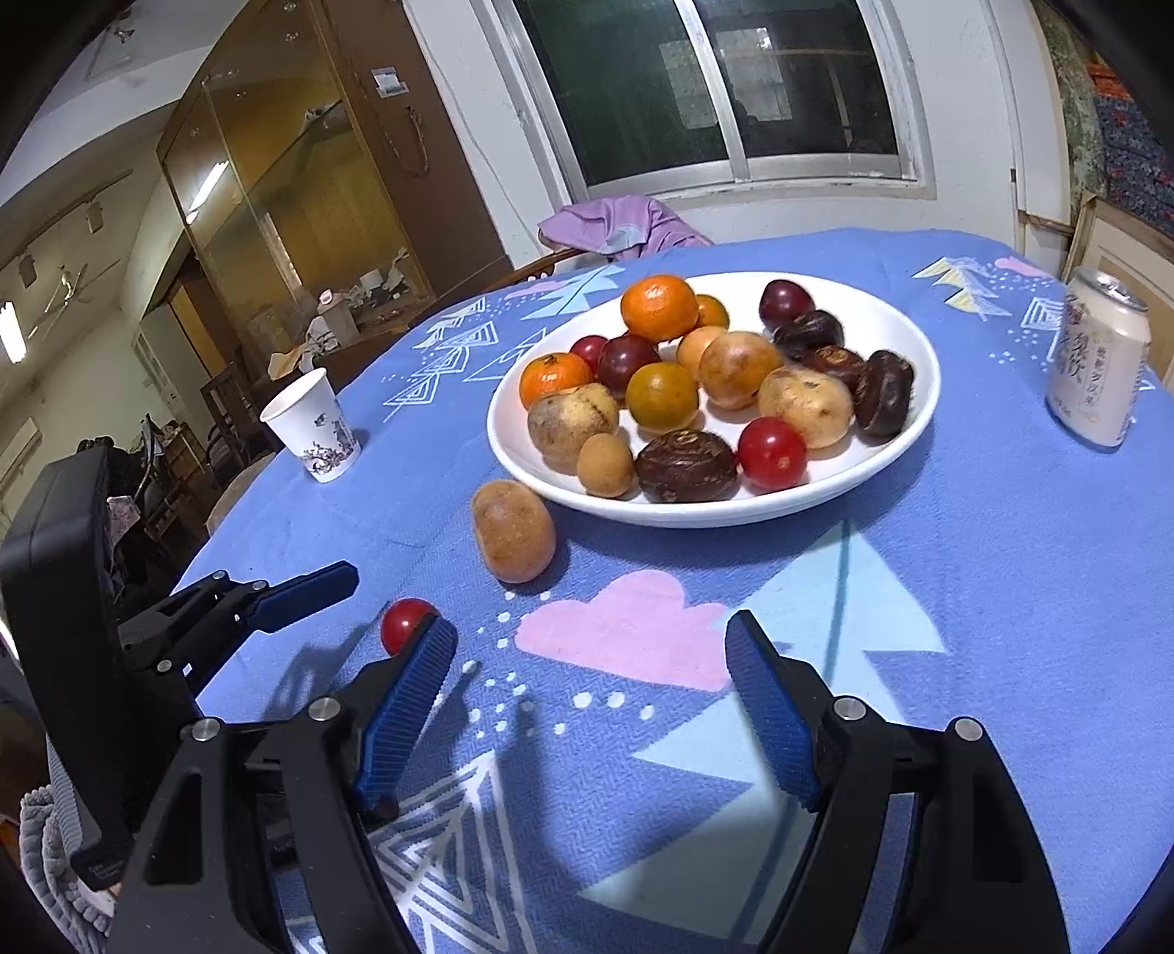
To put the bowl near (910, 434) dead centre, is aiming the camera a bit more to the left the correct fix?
No.
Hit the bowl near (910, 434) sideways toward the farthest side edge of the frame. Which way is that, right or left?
Left.
